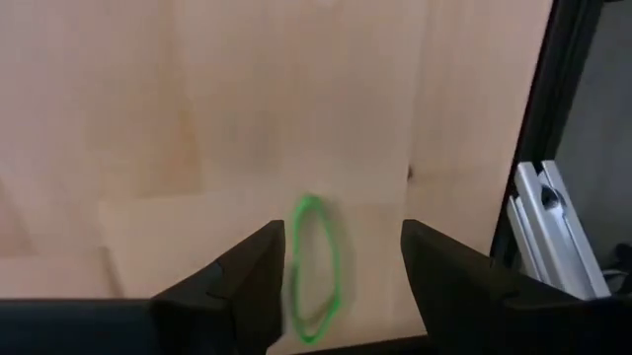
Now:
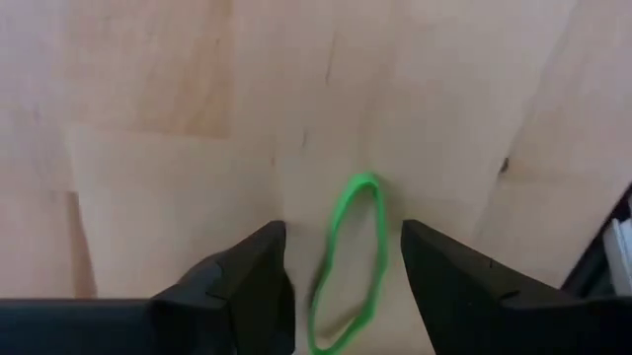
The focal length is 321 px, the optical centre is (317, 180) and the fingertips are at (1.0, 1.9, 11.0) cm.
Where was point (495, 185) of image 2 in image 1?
[407, 188]
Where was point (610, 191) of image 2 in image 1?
[499, 173]
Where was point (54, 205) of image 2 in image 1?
[92, 258]
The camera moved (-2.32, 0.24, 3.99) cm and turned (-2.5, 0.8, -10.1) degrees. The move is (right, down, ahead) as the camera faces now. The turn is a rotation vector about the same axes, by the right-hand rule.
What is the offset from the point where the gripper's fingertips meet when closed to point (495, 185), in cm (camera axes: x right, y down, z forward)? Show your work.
Same point in image 1: (407, 188)
Lens distortion: small
With the camera's turn undone = (407, 188) rotated by (2.5, -0.8, 10.1) degrees = (401, 189)
Disparity in x = 401 - 495 = -94 px
Pixels from centre = 401 - 317 = 84 px
Depth = (focal length * move right - pixels from centre * move ahead) / disparity = (321 * (-2.32) - 84 * 3.99) / (-94) = (-744.72 - 335.16) / (-94) = -1079.88 / (-94) = 11.5 cm
Right of the camera = (x - centre x) * depth / focal length = (495 - 317) * 11.5 / 321 = 6.4 cm
Down from the camera = (y - centre y) * depth / focal length = (185 - 180) * 11.5 / 321 = 0.2 cm
Offset = (right, down, depth) - fingertips = (6.4, 0.2, 11.5) - (1.0, 1.9, 11.0) = (5.4, -1.7, 0.5) cm
Between the fingers? no
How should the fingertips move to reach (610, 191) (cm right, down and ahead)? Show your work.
Same point in image 1: (499, 173)
Lens distortion: small
With the camera's turn undone = (499, 173) rotated by (2.5, -0.8, 10.1) degrees = (493, 191)
Disparity in x = 493 - 610 = -117 px
Pixels from centre = 493 - 317 = 176 px
Depth = (focal length * move right - pixels from centre * move ahead) / disparity = (321 * (-2.32) - 176 * 3.99) / (-117) = (-744.72 - 702.24) / (-117) = -1446.96 / (-117) = 12.4 cm
Right of the camera ~ 11.5 cm
Down from the camera ~ 0.5 cm
Offset = (right, down, depth) - fingertips = (11.5, 0.5, 12.4) - (1.0, 1.9, 11.0) = (10.5, -1.4, 1.4) cm
Between the fingers? no
